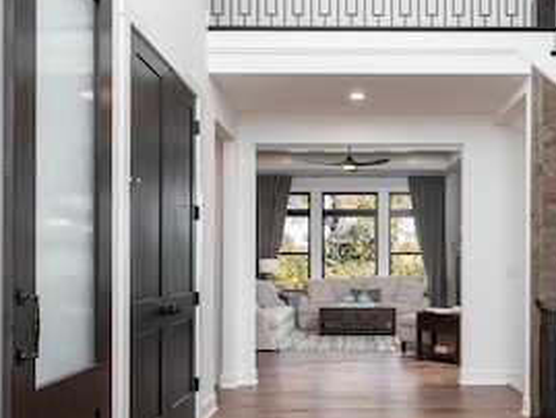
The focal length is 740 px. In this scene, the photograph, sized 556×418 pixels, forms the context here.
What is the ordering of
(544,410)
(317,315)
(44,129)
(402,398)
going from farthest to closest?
1. (317,315)
2. (402,398)
3. (544,410)
4. (44,129)

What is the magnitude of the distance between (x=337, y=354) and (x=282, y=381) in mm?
2166

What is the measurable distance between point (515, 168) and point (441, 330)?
240cm

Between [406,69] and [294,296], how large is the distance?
25.8 ft

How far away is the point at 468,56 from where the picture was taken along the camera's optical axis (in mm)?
5623

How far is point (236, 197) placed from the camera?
7182 millimetres

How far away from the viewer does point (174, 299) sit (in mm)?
4641

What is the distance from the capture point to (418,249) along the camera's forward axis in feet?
44.8

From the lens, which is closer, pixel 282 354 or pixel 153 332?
pixel 153 332

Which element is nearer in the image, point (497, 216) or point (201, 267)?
point (201, 267)

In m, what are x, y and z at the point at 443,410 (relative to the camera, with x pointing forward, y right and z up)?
(5.64, 1.31, -1.59)

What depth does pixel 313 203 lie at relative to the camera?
1406 cm

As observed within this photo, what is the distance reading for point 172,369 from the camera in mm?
4568

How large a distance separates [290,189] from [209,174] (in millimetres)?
8159

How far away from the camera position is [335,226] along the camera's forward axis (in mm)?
14075

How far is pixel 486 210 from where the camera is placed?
22.6ft

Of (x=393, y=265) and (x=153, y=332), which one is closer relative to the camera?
(x=153, y=332)

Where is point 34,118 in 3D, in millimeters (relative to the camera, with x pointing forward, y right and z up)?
(2418, -750, 274)

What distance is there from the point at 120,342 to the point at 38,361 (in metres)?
1.06

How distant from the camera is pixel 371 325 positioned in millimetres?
11526

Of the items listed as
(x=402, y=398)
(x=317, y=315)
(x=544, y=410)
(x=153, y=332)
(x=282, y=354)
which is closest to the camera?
(x=153, y=332)

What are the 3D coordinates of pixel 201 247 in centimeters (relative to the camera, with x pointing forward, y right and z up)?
(537, -53, -28)

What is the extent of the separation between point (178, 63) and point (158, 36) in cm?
50
